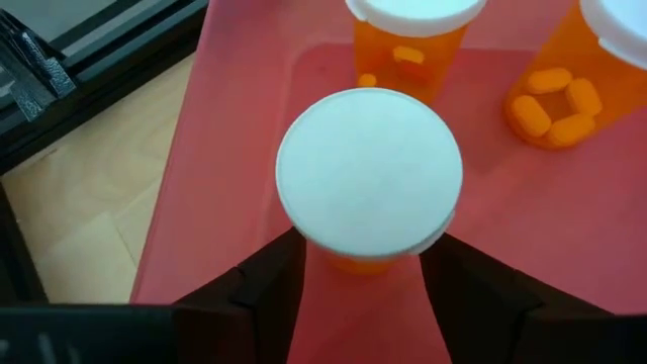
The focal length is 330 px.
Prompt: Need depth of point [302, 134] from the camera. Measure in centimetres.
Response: Somewhere near 7.5 cm.

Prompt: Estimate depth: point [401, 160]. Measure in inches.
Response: It's about 2.9 in away.

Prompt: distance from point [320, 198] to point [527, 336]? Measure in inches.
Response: About 1.8 in.

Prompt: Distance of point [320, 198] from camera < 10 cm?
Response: yes

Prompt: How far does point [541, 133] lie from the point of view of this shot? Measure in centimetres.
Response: Maybe 13.7 cm.

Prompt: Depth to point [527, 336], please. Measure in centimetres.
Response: I'd say 5.5 cm.

